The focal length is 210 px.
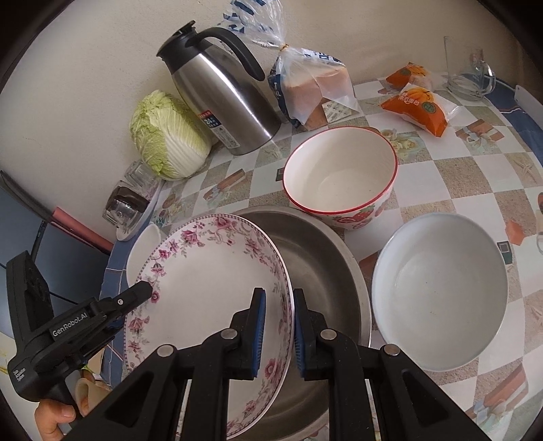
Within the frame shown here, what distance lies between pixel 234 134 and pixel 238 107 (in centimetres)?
5.2

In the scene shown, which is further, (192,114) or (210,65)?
(192,114)

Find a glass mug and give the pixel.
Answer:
(468, 71)

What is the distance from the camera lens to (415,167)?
0.20 m

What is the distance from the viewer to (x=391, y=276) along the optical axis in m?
0.14

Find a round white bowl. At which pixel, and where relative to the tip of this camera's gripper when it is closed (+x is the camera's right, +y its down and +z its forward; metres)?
[438,282], offset (0.136, -0.001, 0.004)

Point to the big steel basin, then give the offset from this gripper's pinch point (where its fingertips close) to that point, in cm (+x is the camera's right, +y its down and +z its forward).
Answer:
(322,258), offset (3.7, -2.1, 3.6)

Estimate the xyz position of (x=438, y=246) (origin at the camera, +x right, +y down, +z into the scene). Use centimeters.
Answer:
(13.1, 0.6, 12.9)

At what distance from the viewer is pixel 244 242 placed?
0.17 m

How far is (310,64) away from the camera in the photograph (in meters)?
0.21

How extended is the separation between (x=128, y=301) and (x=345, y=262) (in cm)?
17.8

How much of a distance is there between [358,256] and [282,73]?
265 mm

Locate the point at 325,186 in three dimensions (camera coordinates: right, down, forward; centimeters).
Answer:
(6.2, -6.5, 24.8)

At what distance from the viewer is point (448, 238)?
0.399ft

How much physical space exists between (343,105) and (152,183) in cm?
54.7

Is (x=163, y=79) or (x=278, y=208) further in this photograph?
(x=163, y=79)

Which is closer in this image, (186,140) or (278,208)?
(278,208)

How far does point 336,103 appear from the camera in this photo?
257mm

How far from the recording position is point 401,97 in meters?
0.20

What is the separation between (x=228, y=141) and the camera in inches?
13.76

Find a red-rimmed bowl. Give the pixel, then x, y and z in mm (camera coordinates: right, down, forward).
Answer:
(339, 173), at (81, -83, 244)
